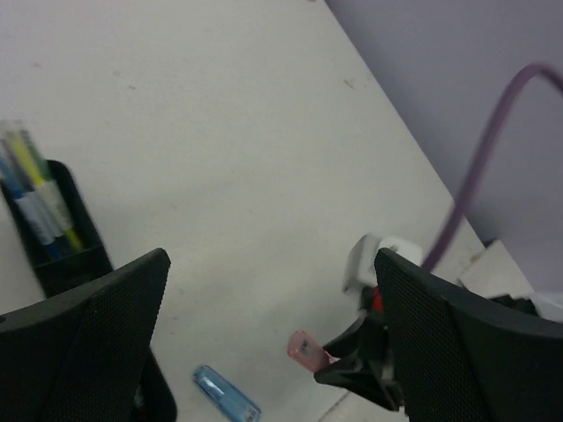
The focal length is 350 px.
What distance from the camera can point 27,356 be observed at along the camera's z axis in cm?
6.6

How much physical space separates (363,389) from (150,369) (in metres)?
0.18

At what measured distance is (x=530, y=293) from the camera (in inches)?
27.89

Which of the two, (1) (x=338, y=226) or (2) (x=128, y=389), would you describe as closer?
(2) (x=128, y=389)

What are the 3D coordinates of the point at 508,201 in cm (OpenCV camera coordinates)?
(46.8, -1.9, 69.9)

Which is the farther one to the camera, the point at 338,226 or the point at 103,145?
the point at 338,226

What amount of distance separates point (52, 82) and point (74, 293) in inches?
17.11

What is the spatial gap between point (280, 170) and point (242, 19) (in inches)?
12.53

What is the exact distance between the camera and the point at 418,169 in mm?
712

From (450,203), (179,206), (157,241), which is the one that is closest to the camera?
(157,241)

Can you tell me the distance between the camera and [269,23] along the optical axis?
26.61 inches

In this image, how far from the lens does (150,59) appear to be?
19.90 inches

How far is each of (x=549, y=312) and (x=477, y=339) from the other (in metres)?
0.44

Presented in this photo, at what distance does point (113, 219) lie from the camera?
0.39m

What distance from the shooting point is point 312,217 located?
52.7 centimetres

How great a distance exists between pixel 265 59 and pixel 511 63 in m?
0.45

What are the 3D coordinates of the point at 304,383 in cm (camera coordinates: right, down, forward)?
(2.8, 21.0, 41.6)

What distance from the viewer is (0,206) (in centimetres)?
34.6

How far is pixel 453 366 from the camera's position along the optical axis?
0.245 feet

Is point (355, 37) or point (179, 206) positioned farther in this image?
point (355, 37)

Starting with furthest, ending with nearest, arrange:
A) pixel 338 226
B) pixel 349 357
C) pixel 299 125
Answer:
pixel 299 125
pixel 338 226
pixel 349 357

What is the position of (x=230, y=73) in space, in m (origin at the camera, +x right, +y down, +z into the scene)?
(-0.083, -0.227, 0.570)

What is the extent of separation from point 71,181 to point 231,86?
13.13 inches
